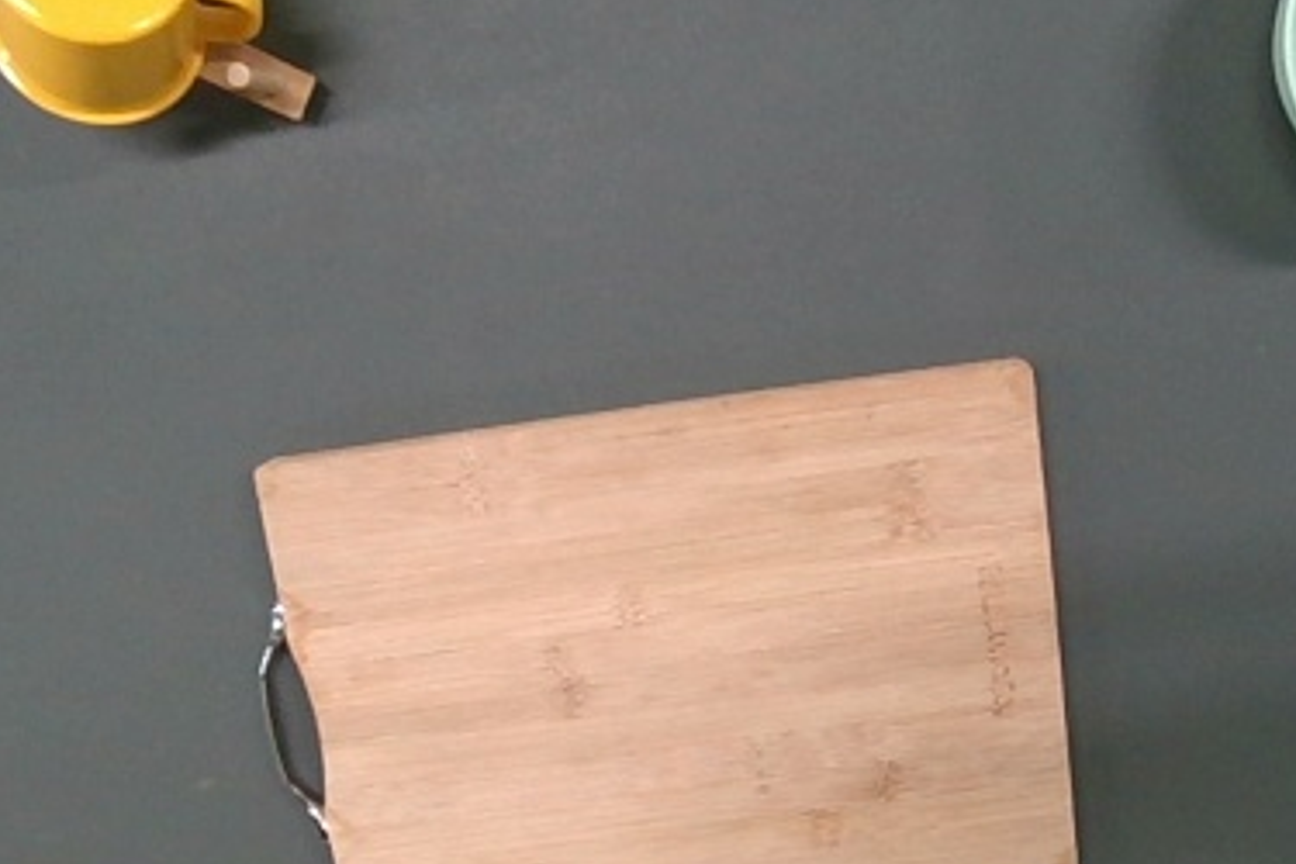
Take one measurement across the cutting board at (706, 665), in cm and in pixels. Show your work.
True size ~ 32.8 cm
Edge pixels: (312, 715), (1060, 622)
Size in the image = sqrt((1060 - 312)**2 + (715 - 622)**2) = 754 px
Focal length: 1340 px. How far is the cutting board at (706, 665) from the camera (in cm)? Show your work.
Distance = focal length * true size / size in the image = 1340 * 32.8 / 754 = 58.3 cm
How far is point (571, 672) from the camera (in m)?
0.583
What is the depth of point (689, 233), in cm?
55.7
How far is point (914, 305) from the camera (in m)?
0.561
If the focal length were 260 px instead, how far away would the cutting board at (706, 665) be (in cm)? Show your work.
Distance = focal length * true size / size in the image = 260 * 32.8 / 754 = 11.3 cm
